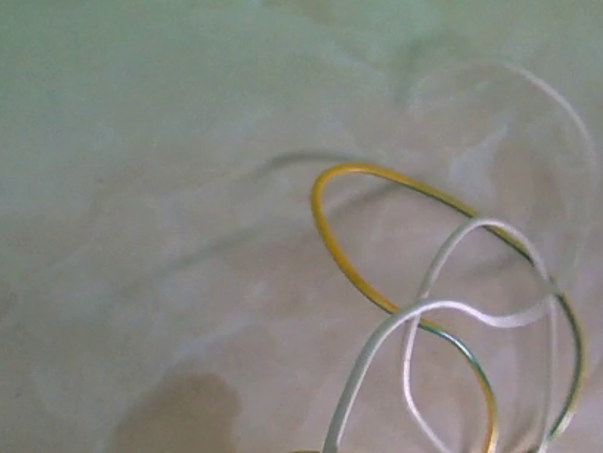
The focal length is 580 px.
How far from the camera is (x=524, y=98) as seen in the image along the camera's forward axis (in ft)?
0.486

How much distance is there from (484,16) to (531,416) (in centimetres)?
9.9

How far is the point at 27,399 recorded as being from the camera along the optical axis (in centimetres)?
10.1

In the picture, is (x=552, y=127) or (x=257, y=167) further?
(x=552, y=127)

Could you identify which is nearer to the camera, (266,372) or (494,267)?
(266,372)

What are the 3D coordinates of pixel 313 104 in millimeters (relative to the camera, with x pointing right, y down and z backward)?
(3, -26, -128)

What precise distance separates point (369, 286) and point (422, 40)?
0.060 meters

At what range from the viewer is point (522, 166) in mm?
145

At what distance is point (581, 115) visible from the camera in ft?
0.505

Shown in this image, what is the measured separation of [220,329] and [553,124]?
3.96 inches

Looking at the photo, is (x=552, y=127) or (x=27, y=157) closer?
(x=27, y=157)

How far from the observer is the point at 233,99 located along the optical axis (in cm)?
12.2

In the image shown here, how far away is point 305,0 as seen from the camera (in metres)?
0.131

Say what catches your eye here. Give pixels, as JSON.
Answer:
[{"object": "white cable", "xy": [364, 363]}, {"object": "green cable", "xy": [578, 346]}, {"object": "yellow cable", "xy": [336, 253]}]

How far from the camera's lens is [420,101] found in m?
0.138

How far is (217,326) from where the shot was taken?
114mm

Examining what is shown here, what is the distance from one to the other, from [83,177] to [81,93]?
0.053 ft

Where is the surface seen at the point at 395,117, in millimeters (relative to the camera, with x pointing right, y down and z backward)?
(22, -25, -135)
